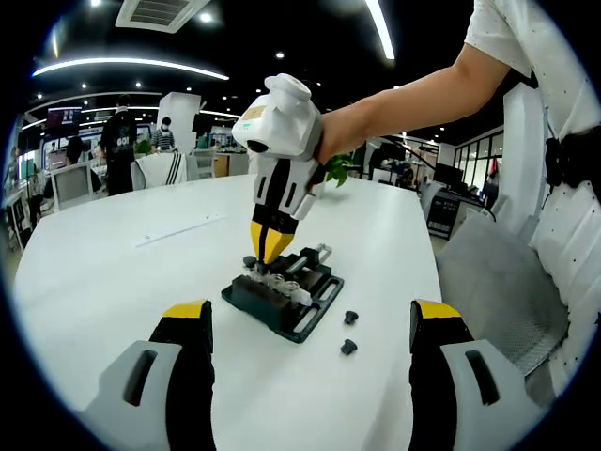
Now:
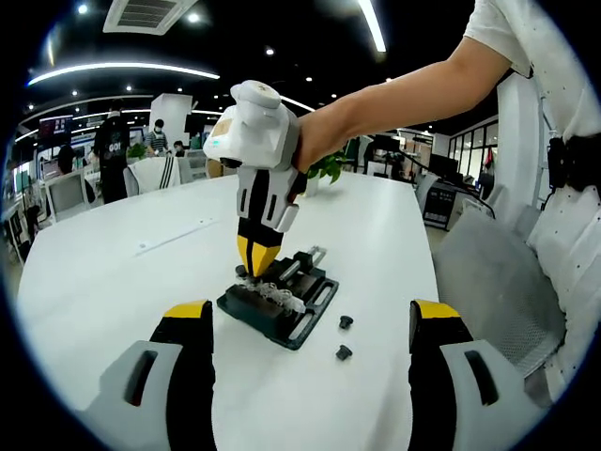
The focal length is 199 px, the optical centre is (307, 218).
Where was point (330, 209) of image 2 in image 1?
[335, 212]
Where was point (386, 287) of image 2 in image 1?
[390, 286]
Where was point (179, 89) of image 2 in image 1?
[188, 89]
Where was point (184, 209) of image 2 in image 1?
[190, 205]
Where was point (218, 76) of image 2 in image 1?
[227, 77]
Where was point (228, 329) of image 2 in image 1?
[232, 321]
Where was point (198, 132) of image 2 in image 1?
[205, 132]
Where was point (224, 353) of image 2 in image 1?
[227, 346]
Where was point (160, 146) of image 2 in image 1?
[166, 143]
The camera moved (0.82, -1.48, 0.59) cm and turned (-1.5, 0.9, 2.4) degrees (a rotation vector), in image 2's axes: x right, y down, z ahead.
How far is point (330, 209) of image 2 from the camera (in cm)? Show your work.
In image 1: (335, 212)
Lens distortion: small
Corrected for the turn = (335, 212) rotated by (1.5, -0.9, -2.4) degrees = (331, 206)
Shift in y = 206 − 209 = -3 px, too small to triangulate
Estimated depth ≈ 72.7 cm
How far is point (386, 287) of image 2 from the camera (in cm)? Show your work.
In image 1: (390, 286)
Lens distortion: too large to triangulate
Estimated depth ≈ 32.4 cm
